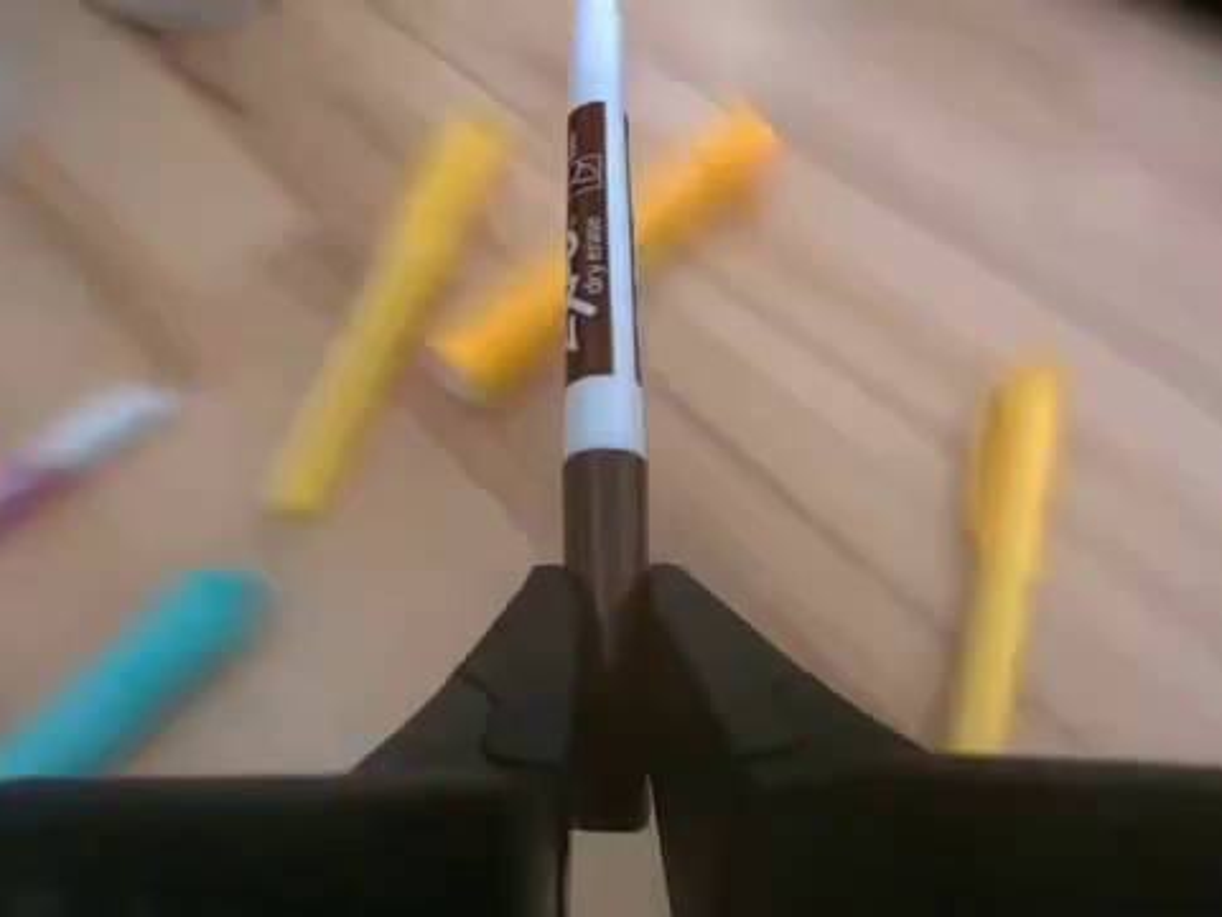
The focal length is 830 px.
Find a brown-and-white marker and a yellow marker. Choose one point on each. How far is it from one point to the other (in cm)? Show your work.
Brown-and-white marker: pixel (604, 469), depth ~ 10.5 cm
Yellow marker: pixel (462, 161), depth ~ 24.7 cm
Gap across the image ~ 9.5 cm
Depth gap = 24.7 - 10.5 = 14.2 cm
Straight-line distance = sqrt(gap across the image**2 + depth gap**2) = sqrt(9.5**2 + 14.2**2) = 17.1 cm
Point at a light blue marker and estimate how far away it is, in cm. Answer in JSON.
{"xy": [110, 704], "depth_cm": 16.8}
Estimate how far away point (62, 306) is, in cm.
23.3
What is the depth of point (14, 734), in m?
0.177
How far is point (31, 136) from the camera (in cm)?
26.7
